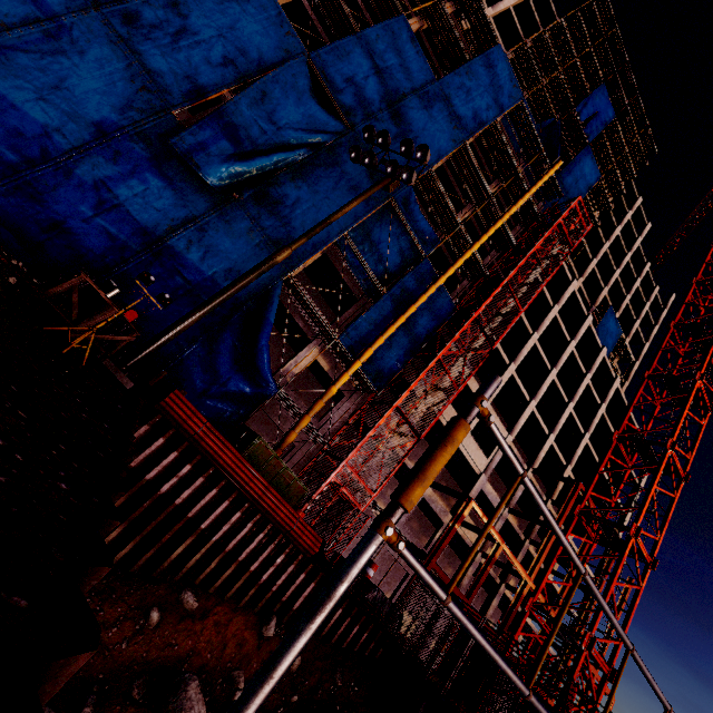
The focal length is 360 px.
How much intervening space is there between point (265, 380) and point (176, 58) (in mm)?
14154

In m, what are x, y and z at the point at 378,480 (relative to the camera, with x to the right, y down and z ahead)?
(1.13, 6.45, 18.50)

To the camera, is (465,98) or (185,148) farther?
(465,98)

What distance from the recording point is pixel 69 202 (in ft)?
43.1

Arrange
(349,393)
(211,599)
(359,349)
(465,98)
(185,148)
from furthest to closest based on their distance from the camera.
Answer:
(465,98) > (349,393) > (359,349) > (185,148) > (211,599)

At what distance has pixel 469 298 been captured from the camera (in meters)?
25.8

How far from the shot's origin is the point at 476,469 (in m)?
26.5

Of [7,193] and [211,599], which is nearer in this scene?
[211,599]

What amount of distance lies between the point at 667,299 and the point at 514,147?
40.0 meters

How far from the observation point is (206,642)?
897cm

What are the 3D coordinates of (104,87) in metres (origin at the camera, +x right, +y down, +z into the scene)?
(-9.73, -10.37, 13.74)

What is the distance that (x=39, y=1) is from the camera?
12820 mm

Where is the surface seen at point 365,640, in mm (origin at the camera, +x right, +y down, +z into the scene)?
(326, 9767, 12281)

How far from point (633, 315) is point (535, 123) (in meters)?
28.4

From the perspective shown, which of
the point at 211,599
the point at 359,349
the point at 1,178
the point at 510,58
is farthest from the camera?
the point at 510,58

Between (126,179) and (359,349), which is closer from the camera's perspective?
(126,179)

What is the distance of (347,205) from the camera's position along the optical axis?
1200cm

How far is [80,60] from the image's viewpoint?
1339 centimetres

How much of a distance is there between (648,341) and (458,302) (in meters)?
41.0

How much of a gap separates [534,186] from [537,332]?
37.4 ft

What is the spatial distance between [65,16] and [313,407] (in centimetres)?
1771

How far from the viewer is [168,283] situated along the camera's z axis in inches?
580

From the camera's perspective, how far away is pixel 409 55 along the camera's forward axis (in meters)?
21.4
